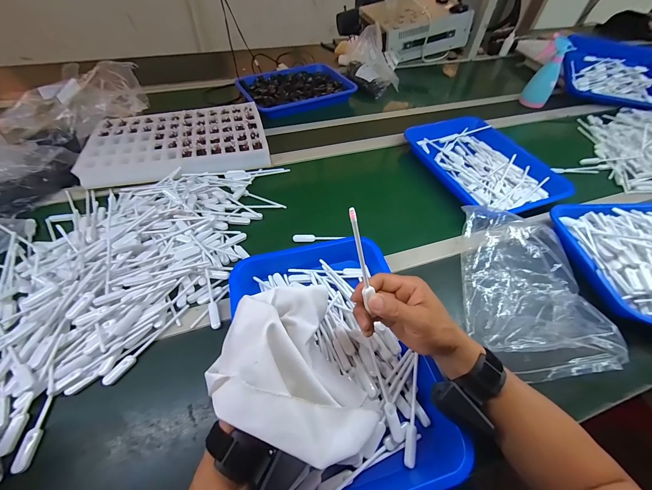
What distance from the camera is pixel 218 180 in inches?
25.40

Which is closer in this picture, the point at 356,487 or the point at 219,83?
the point at 356,487

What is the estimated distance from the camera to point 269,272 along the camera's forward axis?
0.501m

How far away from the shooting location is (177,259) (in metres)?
0.484

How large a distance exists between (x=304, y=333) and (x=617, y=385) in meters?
0.470

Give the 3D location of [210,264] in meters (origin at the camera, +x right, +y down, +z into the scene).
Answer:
(-0.211, 0.036, 0.498)

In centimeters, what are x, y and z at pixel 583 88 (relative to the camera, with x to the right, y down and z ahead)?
(89.6, -54.4, 95.3)

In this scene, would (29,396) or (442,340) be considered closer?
(442,340)

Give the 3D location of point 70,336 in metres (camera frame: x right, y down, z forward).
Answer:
(-0.385, 0.138, 0.413)

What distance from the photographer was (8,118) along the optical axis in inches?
27.68

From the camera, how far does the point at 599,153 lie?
2.566 ft

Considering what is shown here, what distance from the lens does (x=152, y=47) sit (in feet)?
5.740

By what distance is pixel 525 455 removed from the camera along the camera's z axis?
31.7 cm

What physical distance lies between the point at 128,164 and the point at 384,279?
650 millimetres

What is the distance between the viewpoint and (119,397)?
383 mm

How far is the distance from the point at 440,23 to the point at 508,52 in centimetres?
36.3

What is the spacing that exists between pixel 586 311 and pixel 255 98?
97.1 centimetres

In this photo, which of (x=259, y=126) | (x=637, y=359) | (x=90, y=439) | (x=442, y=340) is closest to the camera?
(x=442, y=340)

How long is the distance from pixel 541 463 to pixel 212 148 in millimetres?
795

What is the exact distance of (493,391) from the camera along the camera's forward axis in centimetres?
31.5

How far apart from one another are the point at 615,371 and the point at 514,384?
0.700 ft

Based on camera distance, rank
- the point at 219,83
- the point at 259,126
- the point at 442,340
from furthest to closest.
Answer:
the point at 219,83
the point at 259,126
the point at 442,340
